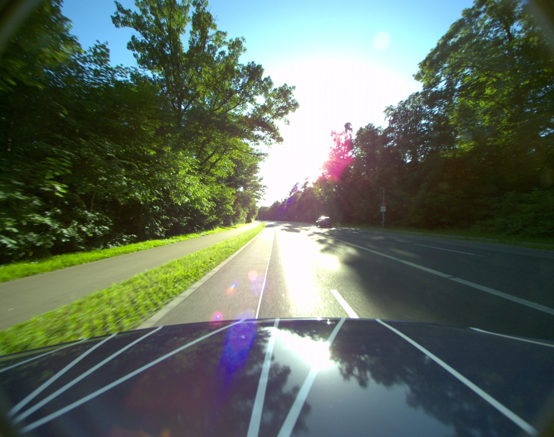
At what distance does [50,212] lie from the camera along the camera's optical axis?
675 centimetres

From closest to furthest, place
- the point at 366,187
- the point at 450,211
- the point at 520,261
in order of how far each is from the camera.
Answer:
1. the point at 520,261
2. the point at 450,211
3. the point at 366,187

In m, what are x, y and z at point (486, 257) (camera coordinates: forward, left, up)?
(7.07, -7.57, -1.35)

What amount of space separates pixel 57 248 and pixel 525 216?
25.0 m

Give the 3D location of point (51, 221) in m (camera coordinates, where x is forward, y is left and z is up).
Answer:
(6.98, 8.12, -0.03)

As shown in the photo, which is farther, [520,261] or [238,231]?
[238,231]

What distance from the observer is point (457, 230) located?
17.0m

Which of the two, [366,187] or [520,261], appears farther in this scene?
[366,187]

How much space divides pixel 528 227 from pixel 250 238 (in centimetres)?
1900

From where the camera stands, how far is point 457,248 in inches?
360

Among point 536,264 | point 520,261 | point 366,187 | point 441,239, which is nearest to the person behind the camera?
point 536,264

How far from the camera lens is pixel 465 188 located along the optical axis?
2188cm

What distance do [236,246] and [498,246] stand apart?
13294 mm

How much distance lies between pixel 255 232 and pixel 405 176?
2048cm

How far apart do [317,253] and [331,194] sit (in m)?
36.5

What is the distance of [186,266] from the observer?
6855 millimetres

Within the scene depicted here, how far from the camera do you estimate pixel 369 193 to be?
35.3 metres

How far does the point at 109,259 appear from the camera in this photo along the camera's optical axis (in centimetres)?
826

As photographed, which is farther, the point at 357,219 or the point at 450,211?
the point at 357,219

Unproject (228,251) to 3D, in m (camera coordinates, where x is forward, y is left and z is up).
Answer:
(10.05, 2.57, -1.58)

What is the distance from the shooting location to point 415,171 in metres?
22.7

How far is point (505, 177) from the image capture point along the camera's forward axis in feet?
53.7

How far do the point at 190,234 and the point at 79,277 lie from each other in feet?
40.0
